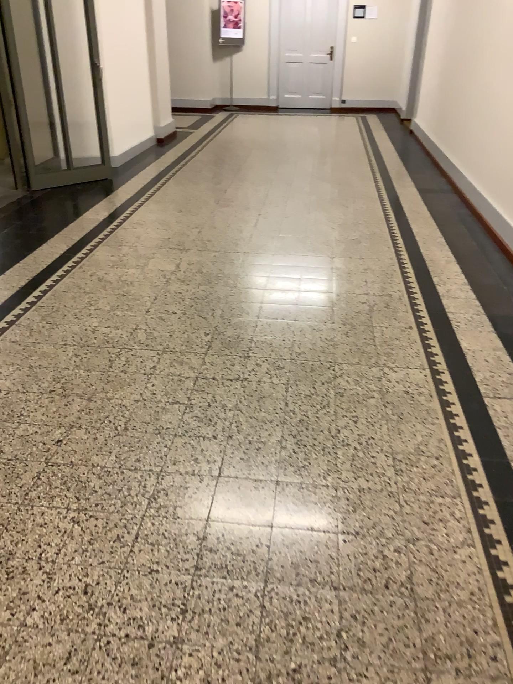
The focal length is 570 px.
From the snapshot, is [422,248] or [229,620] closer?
[229,620]

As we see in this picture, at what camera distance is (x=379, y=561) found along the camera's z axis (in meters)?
1.63

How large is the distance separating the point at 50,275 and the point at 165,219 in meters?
1.27

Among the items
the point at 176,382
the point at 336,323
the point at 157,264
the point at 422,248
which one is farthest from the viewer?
the point at 422,248

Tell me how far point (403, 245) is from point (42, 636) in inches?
130

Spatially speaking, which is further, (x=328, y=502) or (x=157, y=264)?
(x=157, y=264)

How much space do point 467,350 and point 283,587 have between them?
1.58 m

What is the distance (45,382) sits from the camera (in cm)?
245

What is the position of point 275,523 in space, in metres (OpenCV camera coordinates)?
(0.06, 0.58, 1.75)

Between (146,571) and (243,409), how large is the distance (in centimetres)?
83

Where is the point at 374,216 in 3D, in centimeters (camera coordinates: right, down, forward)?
(96, -96, 461)

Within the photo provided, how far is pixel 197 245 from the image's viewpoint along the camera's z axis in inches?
156

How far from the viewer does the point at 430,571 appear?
160cm

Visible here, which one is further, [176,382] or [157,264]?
[157,264]

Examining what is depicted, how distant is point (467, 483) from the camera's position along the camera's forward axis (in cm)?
191

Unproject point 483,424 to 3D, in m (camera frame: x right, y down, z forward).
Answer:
(0.88, 0.35, 2.19)

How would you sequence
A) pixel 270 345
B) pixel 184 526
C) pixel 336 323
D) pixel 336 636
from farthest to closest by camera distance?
pixel 336 323
pixel 270 345
pixel 184 526
pixel 336 636

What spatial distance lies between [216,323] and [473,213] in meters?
2.72

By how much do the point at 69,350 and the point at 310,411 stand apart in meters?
1.20

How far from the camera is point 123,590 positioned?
5.03ft

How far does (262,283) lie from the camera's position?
3.39 m

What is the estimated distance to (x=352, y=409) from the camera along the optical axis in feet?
7.52

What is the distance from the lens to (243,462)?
2.01m
